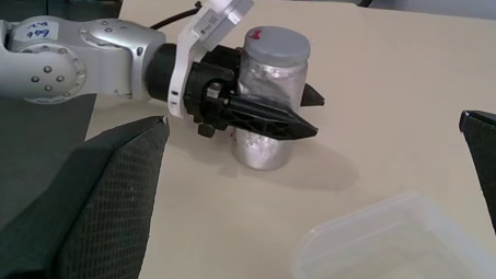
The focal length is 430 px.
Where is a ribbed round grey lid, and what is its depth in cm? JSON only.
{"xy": [272, 46], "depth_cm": 31.8}
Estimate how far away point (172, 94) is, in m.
0.334
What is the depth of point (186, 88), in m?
0.331
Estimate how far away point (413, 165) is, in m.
0.393
